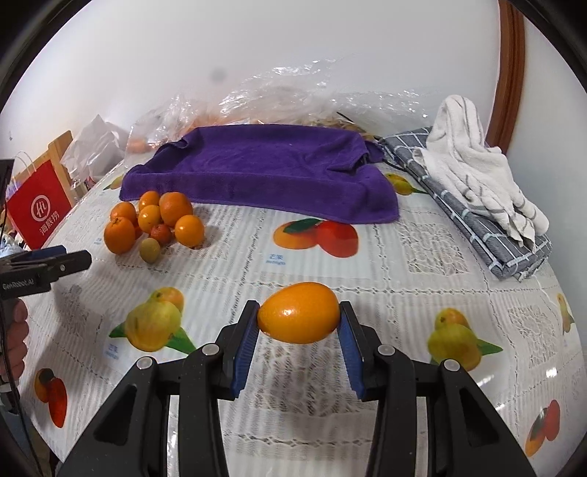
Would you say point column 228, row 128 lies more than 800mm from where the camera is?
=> no
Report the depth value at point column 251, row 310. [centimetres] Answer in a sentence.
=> The camera sees point column 251, row 310 at a depth of 10.3cm.
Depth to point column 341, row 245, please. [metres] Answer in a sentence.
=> The depth of point column 341, row 245 is 0.214m.
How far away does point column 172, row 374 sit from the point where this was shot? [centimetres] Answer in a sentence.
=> Seen from the camera, point column 172, row 374 lies at a depth of 6.2cm.
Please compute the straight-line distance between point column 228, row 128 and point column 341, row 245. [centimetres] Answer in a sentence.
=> In the real scene, point column 228, row 128 and point column 341, row 245 are separated by 34.0cm, point to point.
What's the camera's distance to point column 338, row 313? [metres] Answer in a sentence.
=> The estimated depth of point column 338, row 313 from the camera is 0.104m.
